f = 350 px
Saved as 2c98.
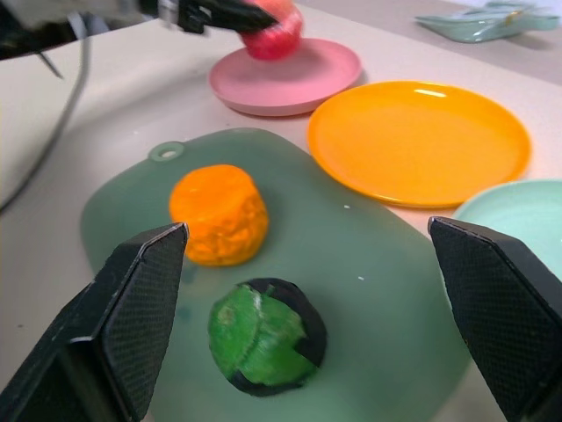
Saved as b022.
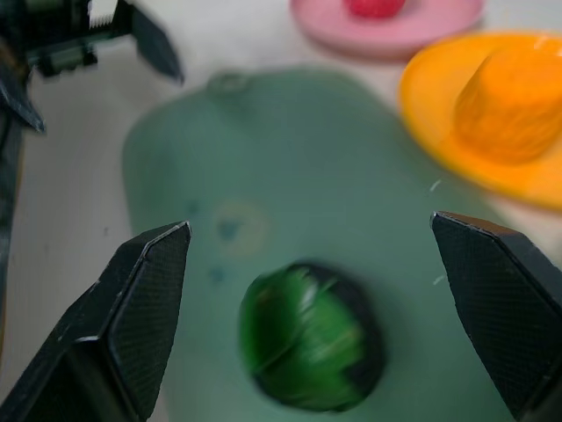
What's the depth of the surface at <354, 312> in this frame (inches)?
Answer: The estimated depth of the surface at <354, 312> from the camera is 5.1 inches.
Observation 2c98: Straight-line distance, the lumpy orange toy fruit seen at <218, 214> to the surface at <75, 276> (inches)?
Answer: Going straight from the lumpy orange toy fruit seen at <218, 214> to the surface at <75, 276> covers 5.4 inches.
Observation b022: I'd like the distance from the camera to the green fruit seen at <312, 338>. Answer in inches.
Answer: The camera is separated from the green fruit seen at <312, 338> by 4.6 inches.
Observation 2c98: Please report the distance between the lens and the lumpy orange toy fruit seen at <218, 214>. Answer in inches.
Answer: The camera is separated from the lumpy orange toy fruit seen at <218, 214> by 8.5 inches.
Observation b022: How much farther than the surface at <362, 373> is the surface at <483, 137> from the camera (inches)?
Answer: The depth of the surface at <483, 137> exceeds that of the surface at <362, 373> by 4.1 inches.
